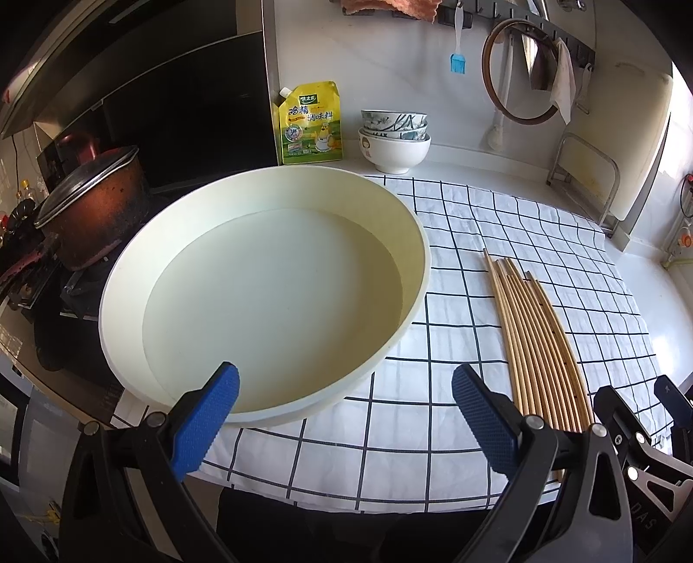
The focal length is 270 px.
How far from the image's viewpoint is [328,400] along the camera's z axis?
0.127 metres

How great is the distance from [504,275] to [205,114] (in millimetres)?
564

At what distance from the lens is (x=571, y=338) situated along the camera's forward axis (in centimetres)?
21.5

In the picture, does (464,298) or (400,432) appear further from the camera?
(464,298)

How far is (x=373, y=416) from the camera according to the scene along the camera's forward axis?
0.594 ft

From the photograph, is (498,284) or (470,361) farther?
(498,284)

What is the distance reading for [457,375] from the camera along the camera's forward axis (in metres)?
0.104

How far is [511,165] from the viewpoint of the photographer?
1.618 ft

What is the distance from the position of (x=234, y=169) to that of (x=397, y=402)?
0.511 metres

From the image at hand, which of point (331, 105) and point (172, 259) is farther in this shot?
point (331, 105)

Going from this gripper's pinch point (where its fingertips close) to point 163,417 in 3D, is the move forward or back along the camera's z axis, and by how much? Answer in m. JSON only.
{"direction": "back", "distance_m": 0.067}

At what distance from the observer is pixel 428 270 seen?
0.169 metres

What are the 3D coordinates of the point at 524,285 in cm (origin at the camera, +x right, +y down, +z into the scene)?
(21.1, -0.6, 26.3)

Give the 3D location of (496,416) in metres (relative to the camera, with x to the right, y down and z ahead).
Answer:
(0.049, 0.041, 0.069)

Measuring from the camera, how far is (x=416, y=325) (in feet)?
0.776

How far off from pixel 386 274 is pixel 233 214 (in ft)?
0.687

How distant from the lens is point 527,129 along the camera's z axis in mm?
422

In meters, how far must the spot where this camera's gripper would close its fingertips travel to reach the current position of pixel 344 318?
0.086

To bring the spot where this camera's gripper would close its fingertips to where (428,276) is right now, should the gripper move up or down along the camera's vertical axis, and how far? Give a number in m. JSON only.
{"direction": "up", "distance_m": 0.044}

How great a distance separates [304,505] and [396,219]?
250 mm

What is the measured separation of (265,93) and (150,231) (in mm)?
319

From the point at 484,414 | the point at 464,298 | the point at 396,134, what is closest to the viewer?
the point at 484,414

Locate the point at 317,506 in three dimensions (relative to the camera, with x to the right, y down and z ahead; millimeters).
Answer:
(-19, 145, 134)

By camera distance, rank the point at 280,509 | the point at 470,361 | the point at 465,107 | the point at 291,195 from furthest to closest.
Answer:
the point at 465,107 > the point at 291,195 > the point at 470,361 > the point at 280,509

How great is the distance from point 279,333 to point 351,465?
0.115 m

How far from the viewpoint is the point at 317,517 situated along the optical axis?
0.425 feet

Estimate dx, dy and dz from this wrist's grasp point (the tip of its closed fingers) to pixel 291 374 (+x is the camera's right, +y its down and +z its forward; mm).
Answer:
(-39, 25, 51)
